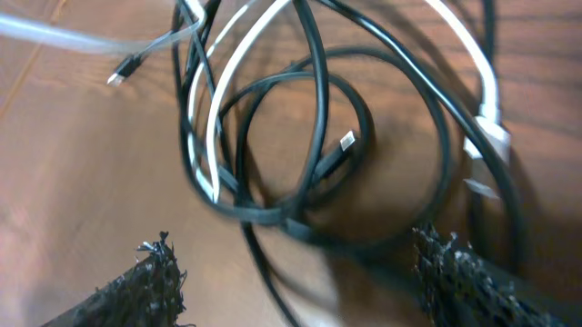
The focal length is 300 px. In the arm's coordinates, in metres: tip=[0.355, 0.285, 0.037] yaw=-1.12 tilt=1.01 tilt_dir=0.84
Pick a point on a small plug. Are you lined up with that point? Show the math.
Small plug: pixel (130, 64)
Going straight down, the gripper lands at: (339, 281)
Offset right in the image ~ -0.219 m
Offset up in the image ~ 0.227 m
Image right, in the arm's axes = (cos(yaw), sin(yaw)) = (cos(-1.12), sin(-1.12)) = (0.436, -0.900)
Image up, in the arm's axes = (-sin(yaw), cos(yaw)) = (0.900, 0.436)
Move = offset right * image right + offset up * image up = -0.219 * (0.436, -0.900) + 0.227 * (0.900, 0.436) = (0.109, 0.296) m
New position = tip + move = (0.355, 0.285) + (0.109, 0.296) = (0.464, 0.581) m
Length of the move = sqrt(0.109**2 + 0.296**2) = 0.315 m
Lined up (within 0.02 m)? 0.315 >= 0.02, so no
